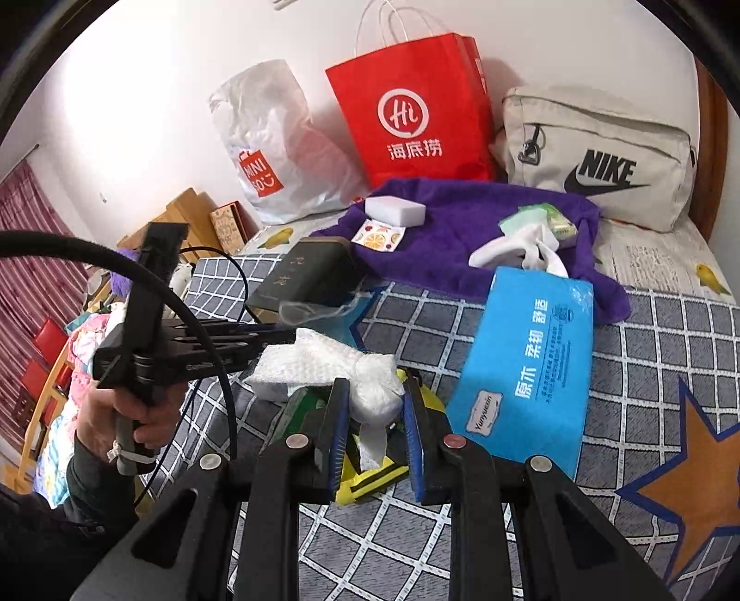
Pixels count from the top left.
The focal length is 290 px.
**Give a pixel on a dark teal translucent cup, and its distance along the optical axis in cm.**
There isn't a dark teal translucent cup in this view.

**At which pixel can you see a fruit-print packet, and how far away, in cm?**
379,236, 37.0 centimetres

